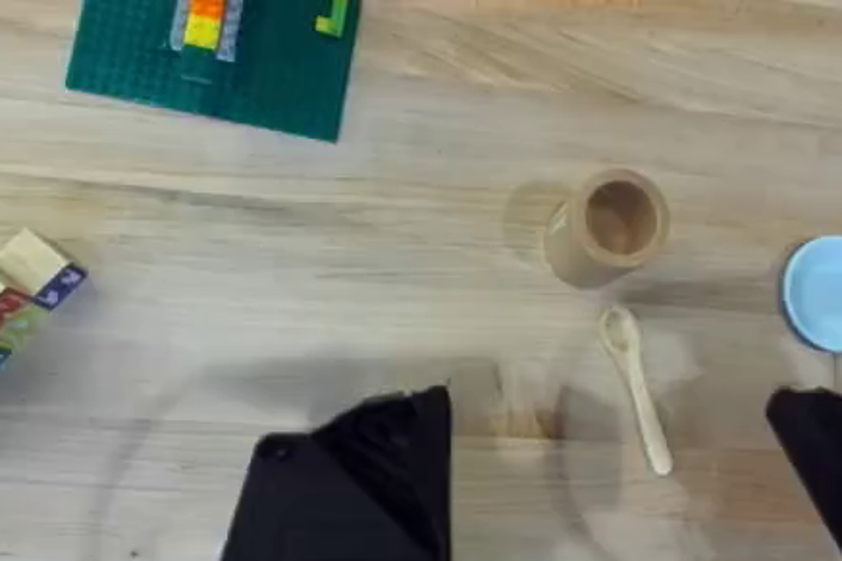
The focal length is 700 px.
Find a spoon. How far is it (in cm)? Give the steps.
Position in the image: (636, 388)
Opposite edges: (611, 306), (666, 472)
Span in the image = √((666 - 611)² + (472 - 306)²) = 175 px
Real span ≈ 11.1 cm
Depth = focal length × real span / span in the image = 700 × 11.1 / 175 = 44.4 cm
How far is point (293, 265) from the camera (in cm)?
42.6
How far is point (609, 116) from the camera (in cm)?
46.8
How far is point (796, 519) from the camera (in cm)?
45.7
